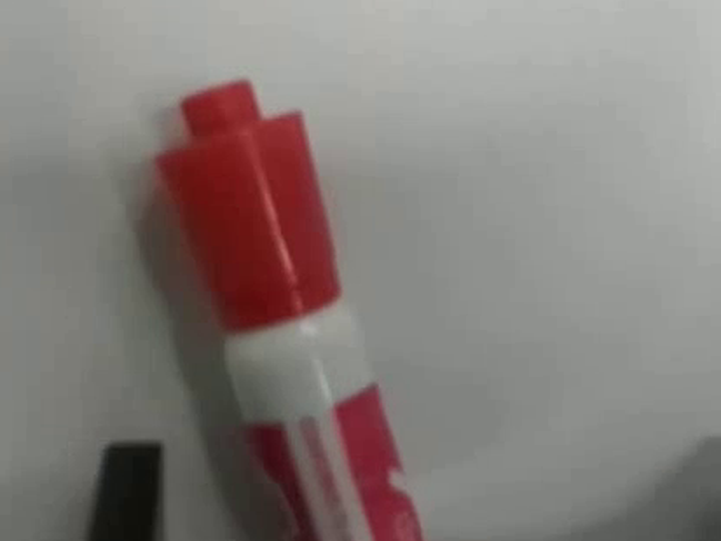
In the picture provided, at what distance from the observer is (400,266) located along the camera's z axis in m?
0.168

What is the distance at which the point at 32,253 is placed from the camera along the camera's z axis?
161 mm

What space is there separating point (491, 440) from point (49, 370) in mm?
59

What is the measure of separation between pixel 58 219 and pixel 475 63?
0.057m

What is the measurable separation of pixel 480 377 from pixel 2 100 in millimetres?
71

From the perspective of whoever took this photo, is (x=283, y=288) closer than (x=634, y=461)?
Yes

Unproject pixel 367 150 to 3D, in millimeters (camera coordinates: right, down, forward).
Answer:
(1, -15, 167)

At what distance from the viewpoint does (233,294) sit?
0.154 meters

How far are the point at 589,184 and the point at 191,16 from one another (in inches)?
2.18

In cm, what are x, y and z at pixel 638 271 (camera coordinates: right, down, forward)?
(3.6, 0.0, 17.3)

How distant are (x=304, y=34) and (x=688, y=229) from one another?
5.6 centimetres

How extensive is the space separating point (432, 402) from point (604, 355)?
0.024 m

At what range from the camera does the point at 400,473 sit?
6.30 inches

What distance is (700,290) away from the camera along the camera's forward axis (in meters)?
0.175

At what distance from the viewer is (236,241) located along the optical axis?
0.501ft

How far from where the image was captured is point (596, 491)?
17.5 cm

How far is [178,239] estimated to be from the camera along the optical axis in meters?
0.164

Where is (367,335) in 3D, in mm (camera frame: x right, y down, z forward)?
(1, 9, 168)

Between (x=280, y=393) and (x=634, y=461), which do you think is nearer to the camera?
(x=280, y=393)

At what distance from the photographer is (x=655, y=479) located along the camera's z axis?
0.176 m
